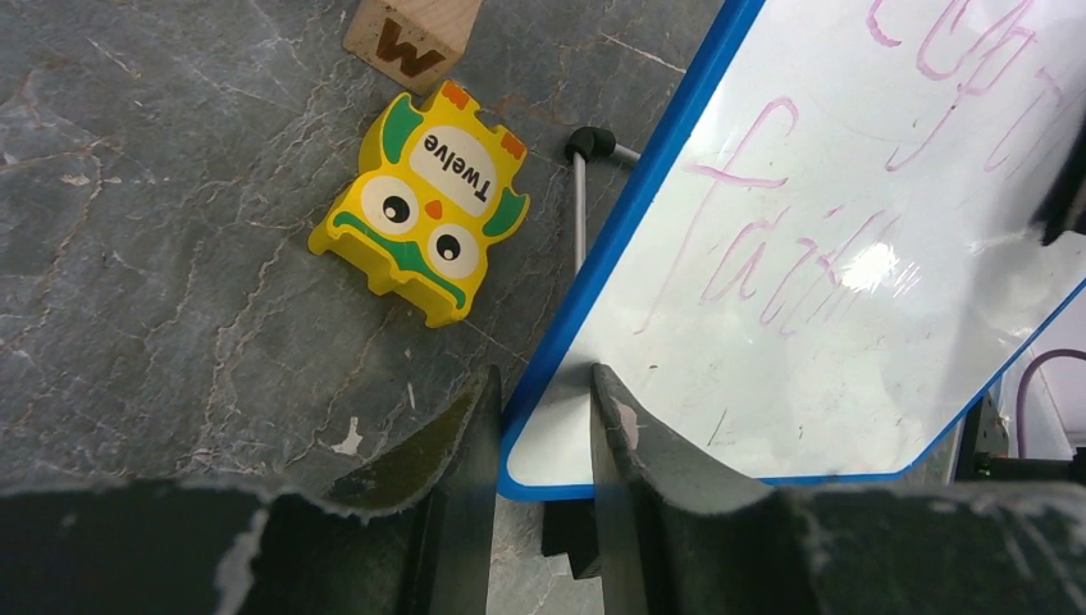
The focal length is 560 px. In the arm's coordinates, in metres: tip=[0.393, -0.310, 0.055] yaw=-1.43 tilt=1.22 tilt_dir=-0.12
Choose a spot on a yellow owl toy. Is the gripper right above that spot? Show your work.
Yellow owl toy: pixel (432, 205)
Going straight down, the gripper lands at: (544, 378)
Gap right in the image ≈ -0.026 m
Gap up in the image ≈ 0.053 m
Image right, in the arm's axes = (cos(yaw), sin(yaw)) = (cos(-1.43), sin(-1.43)) = (0.140, -0.990)
Image up, in the arm's axes = (-sin(yaw), cos(yaw)) = (0.990, 0.140)
Move = gap right × image right + gap up × image up = -0.026 × (0.140, -0.990) + 0.053 × (0.990, 0.140) = (0.049, 0.033) m
Target = tip + move = (0.393, -0.310) + (0.049, 0.033) = (0.442, -0.277) m
Distance to move = √(0.049² + 0.033²) = 0.059 m
Lined up (within 0.02 m)? 0.059 ≥ 0.02, so no
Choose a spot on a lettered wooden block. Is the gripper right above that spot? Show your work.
Lettered wooden block: pixel (409, 35)
Going straight down, the gripper lands at: (544, 378)
Gap right in the image ≈ -0.039 m
Gap up in the image ≈ 0.101 m
Image right, in the arm's axes = (cos(yaw), sin(yaw)) = (cos(-1.43), sin(-1.43)) = (0.140, -0.990)
Image up, in the arm's axes = (-sin(yaw), cos(yaw)) = (0.990, 0.140)
Move = gap right × image right + gap up × image up = -0.039 × (0.140, -0.990) + 0.101 × (0.990, 0.140) = (0.095, 0.053) m
Target = tip + move = (0.393, -0.310) + (0.095, 0.053) = (0.488, -0.257) m
Distance to move = √(0.095² + 0.053²) = 0.109 m
Lined up (within 0.02 m)? 0.109 ≥ 0.02, so no
